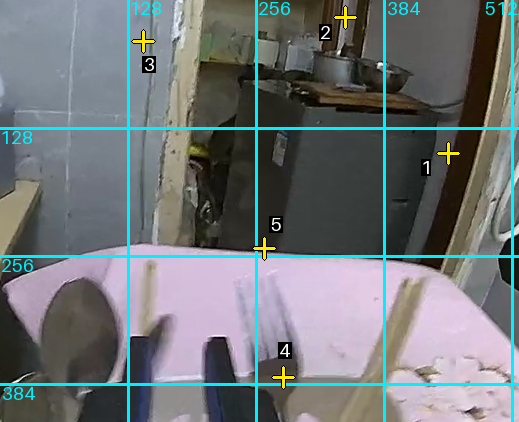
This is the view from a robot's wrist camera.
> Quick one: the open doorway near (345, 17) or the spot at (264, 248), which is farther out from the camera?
open doorway near (345, 17)
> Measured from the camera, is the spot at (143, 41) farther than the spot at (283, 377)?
Yes.
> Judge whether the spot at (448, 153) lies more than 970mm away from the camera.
Yes.
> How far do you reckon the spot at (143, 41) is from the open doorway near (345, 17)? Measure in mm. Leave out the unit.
1500
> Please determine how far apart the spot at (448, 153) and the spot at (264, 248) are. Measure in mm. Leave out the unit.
653
